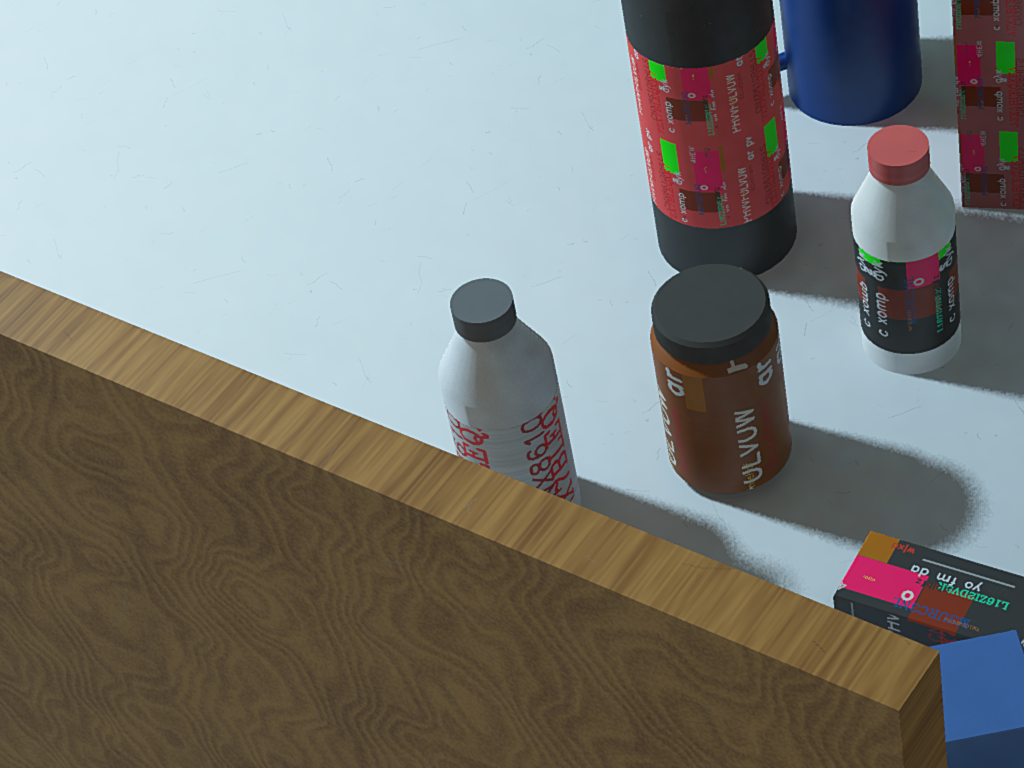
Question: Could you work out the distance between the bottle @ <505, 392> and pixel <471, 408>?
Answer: 0.02 metres

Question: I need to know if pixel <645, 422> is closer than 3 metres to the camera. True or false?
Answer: true

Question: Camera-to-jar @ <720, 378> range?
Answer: 1.39 metres

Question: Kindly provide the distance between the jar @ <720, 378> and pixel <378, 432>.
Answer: 0.63 metres

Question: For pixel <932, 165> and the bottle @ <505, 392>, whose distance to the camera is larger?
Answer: pixel <932, 165>

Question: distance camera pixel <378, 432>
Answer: 0.77 metres

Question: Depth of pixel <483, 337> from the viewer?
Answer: 1.36 metres

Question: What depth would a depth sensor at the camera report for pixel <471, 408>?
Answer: 1.38 metres

